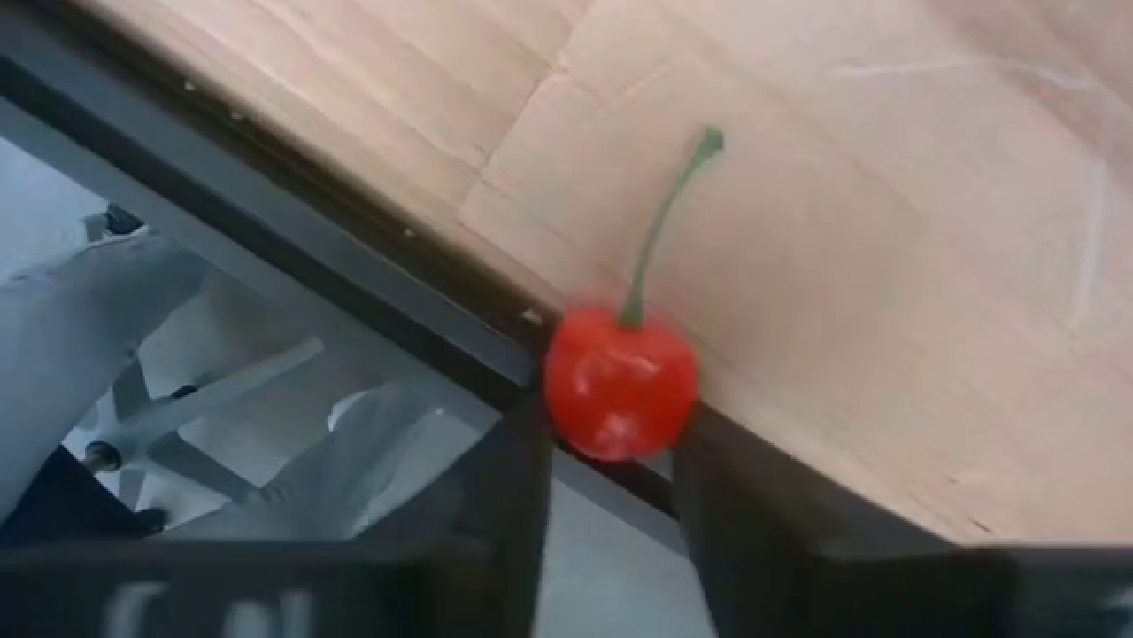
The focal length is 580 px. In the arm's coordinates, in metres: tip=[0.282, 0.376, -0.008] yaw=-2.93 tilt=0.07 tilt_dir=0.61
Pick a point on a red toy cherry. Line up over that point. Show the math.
Red toy cherry: pixel (618, 376)
Spot straight below the gripper: (619, 414)
Error right in the picture ~ -0.001 m
Error up in the picture ~ 0.015 m
Picture right, in the arm's axes = (cos(yaw), sin(yaw)) = (cos(-2.93), sin(-2.93)) = (-0.978, -0.210)
Picture up, in the arm's axes = (-sin(yaw), cos(yaw)) = (0.210, -0.978)
Move = error right * picture right + error up * picture up = -0.001 * (-0.978, -0.210) + 0.015 * (0.210, -0.978) = (0.004, -0.014) m
Goal = tip + move = (0.282, 0.376) + (0.004, -0.014) = (0.286, 0.362) m
Length of the move = sqrt(0.004**2 + (-0.014)**2) = 0.015 m
Lined up to begin with (within 0.02 m)? 0.015 < 0.02, so yes
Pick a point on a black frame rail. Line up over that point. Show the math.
Black frame rail: pixel (339, 250)
Spot straight below the gripper: (619, 414)
Error right in the picture ~ -0.052 m
Error up in the picture ~ 0.032 m
Picture right, in the arm's axes = (cos(yaw), sin(yaw)) = (cos(-2.93), sin(-2.93)) = (-0.978, -0.210)
Picture up, in the arm's axes = (-sin(yaw), cos(yaw)) = (0.210, -0.978)
Move = error right * picture right + error up * picture up = -0.052 * (-0.978, -0.210) + 0.032 * (0.210, -0.978) = (0.058, -0.020) m
Goal = tip + move = (0.282, 0.376) + (0.058, -0.020) = (0.340, 0.356) m
Length of the move = sqrt(0.058**2 + (-0.020)**2) = 0.061 m
Lined up to begin with (within 0.02 m)? 0.061 >= 0.02, so no
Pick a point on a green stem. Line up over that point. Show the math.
Green stem: pixel (703, 149)
Spot straight below the gripper: (619, 414)
Error right in the picture ~ 0.011 m
Error up in the picture ~ 0.049 m
Picture right, in the arm's axes = (cos(yaw), sin(yaw)) = (cos(-2.93), sin(-2.93)) = (-0.978, -0.210)
Picture up, in the arm's axes = (-sin(yaw), cos(yaw)) = (0.210, -0.978)
Move = error right * picture right + error up * picture up = 0.011 * (-0.978, -0.210) + 0.049 * (0.210, -0.978) = (0.000, -0.050) m
Goal = tip + move = (0.282, 0.376) + (0.000, -0.050) = (0.282, 0.326) m
Length of the move = sqrt(0.000**2 + (-0.050)**2) = 0.050 m
Lined up to begin with (within 0.02 m)? 0.050 >= 0.02, so no
